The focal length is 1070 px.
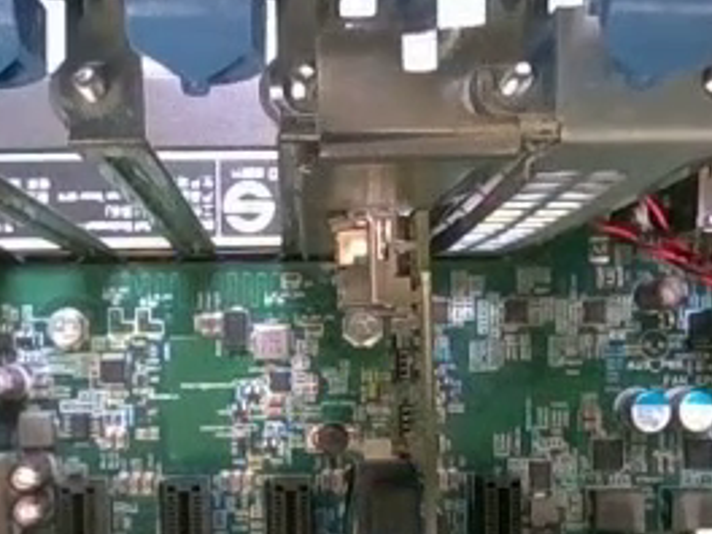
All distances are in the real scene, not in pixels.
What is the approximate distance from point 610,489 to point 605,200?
0.09m

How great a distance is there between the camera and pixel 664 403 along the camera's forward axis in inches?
8.20

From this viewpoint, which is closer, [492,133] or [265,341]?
[492,133]

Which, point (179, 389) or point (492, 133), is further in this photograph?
point (179, 389)

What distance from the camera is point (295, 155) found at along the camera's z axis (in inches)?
4.53

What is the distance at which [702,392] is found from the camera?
209 mm

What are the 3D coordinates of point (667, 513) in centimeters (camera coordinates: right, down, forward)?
(6.3, 5.0, 21.3)

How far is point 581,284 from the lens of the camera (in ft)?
0.71

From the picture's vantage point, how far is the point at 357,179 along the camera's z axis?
125 millimetres

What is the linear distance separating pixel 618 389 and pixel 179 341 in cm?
8.9

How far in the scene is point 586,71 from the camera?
0.343 ft

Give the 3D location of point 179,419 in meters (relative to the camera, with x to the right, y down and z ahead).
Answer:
(-0.035, 0.030, 0.209)

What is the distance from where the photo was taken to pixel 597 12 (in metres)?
0.10

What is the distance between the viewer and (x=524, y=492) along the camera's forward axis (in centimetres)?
21.1

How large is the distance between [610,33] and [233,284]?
0.414 ft

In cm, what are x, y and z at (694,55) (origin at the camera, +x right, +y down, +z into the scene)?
(3.0, -1.8, 9.8)

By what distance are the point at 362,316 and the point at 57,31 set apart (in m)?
0.12

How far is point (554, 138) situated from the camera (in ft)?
0.35
